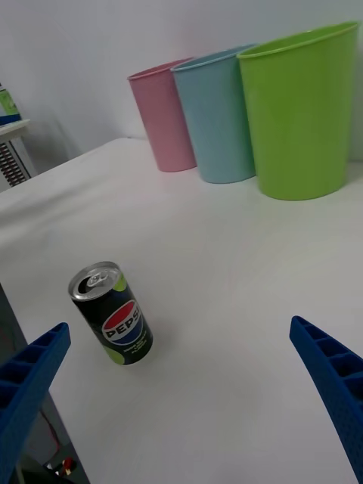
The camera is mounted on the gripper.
Prompt: What depth would a depth sensor at the camera report for the can in cm? Leave out the unit.
Response: 27.1

Prompt: More than 9 centimetres wide: is that true of the can?
Response: no

Prompt: Compute the real length of the can. Give it in cm. Leave out the unit.
Response: 11.1

